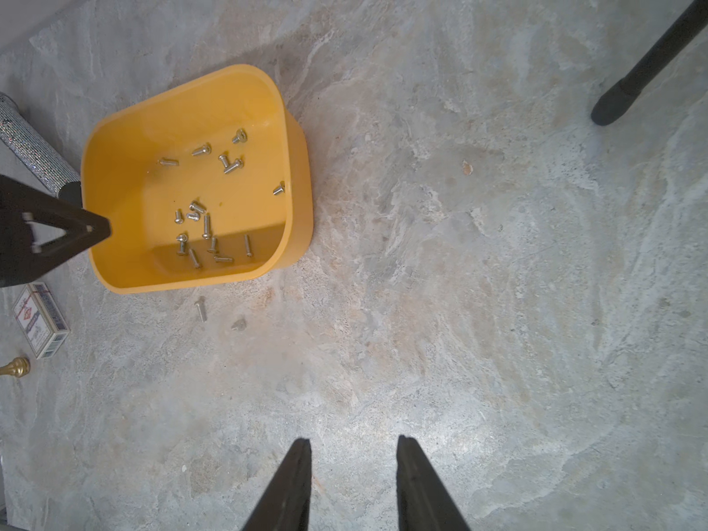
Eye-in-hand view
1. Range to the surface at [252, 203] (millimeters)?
Depth: 323 mm.
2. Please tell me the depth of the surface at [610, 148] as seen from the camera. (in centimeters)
It's 22.3 cm away.
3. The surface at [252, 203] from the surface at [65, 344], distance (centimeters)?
Around 38.2 cm.
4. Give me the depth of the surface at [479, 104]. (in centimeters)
The surface at [479, 104] sits about 25.2 cm away.
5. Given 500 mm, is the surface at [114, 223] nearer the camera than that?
yes
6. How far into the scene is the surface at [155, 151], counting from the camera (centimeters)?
Roughly 35.6 cm.
